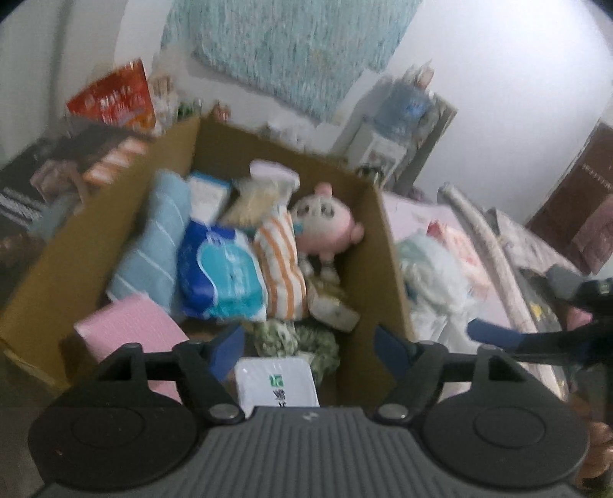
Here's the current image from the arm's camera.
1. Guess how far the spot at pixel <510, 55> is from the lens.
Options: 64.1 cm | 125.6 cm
125.6 cm
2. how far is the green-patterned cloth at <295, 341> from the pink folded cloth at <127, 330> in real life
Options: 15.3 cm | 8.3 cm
15.3 cm
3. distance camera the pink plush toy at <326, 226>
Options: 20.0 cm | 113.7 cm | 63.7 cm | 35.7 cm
35.7 cm
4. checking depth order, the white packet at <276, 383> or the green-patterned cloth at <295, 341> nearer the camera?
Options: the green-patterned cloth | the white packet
the white packet
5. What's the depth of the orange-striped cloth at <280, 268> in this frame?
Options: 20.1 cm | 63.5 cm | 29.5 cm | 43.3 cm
29.5 cm
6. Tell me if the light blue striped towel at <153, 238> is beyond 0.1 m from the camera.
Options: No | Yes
Yes
